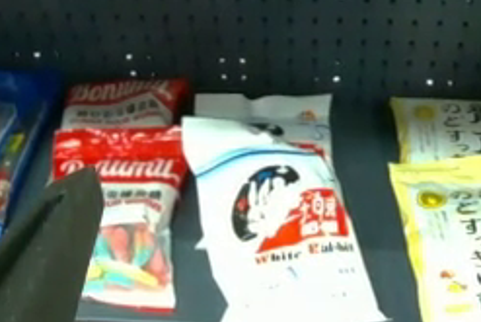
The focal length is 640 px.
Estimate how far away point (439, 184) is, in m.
0.54
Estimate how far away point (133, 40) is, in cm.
59.4
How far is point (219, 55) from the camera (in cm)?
60.2
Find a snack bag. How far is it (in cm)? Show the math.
Position in the image: (277, 227)
Edges: (204, 234), (344, 209)
Apparent span = sqrt((344 - 204)^2 + (234 - 209)^2) = 142 px
True span ≈ 10.8 cm
Depth = focal length * true span / apparent span = 640 * 10.8 / 142 = 48.7 cm
